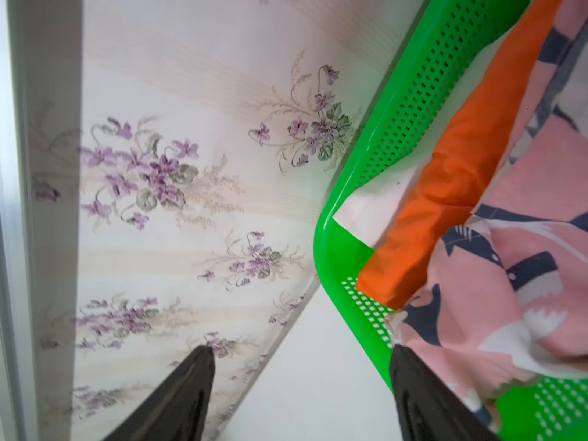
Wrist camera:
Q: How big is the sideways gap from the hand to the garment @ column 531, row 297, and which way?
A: 0.148 metres right
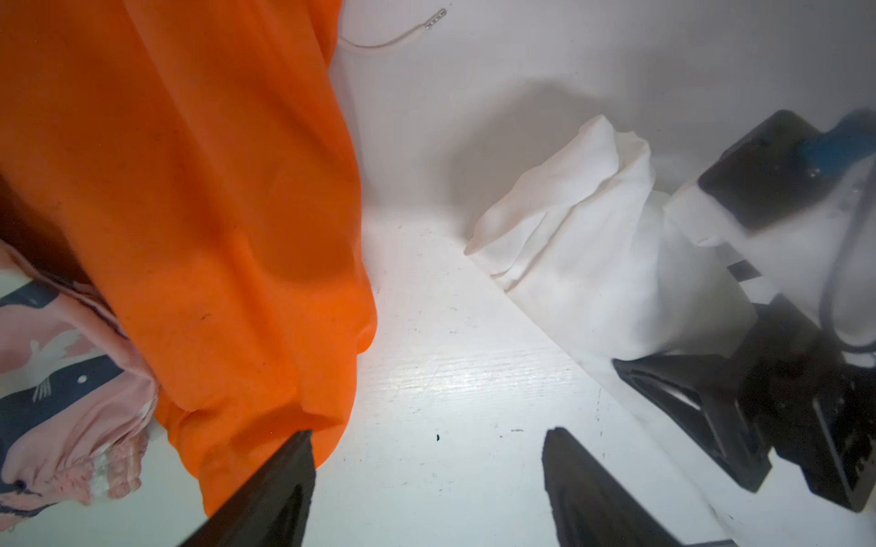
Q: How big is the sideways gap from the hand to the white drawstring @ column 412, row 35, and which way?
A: 0.014 metres left
